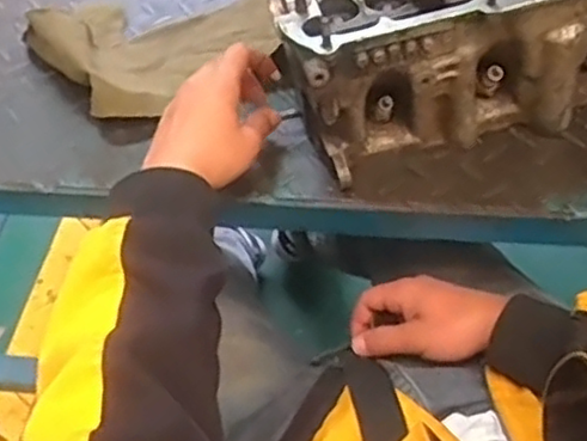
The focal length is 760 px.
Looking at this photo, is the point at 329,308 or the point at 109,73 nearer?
the point at 109,73

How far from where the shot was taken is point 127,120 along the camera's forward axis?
66.1cm

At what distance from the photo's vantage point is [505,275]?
2.366 feet

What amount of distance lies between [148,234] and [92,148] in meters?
0.218

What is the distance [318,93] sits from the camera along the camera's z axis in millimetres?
534

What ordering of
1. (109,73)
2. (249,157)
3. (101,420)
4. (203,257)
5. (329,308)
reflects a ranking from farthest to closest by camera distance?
1. (329,308)
2. (109,73)
3. (249,157)
4. (203,257)
5. (101,420)

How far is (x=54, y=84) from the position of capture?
71.2cm

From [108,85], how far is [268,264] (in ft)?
2.466

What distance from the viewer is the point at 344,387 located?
55.7 cm

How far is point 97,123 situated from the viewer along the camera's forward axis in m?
0.672

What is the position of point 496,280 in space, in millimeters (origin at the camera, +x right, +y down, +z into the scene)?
(194, 57, 717)

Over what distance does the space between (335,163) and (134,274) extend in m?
0.196

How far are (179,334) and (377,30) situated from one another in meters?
0.236

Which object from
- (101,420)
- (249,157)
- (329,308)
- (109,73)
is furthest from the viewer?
(329,308)

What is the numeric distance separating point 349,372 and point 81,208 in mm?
257

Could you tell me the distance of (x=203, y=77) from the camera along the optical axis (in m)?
0.577

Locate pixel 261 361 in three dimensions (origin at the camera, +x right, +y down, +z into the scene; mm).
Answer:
(-28, 128, 707)

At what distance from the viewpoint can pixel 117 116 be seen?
65.3 cm

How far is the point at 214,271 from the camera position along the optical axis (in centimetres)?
47.5

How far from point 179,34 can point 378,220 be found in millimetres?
299

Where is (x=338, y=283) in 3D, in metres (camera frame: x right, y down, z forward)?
(0.082, 0.112, 1.363)

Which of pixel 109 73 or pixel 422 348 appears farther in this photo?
pixel 109 73

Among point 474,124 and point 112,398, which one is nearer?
point 112,398
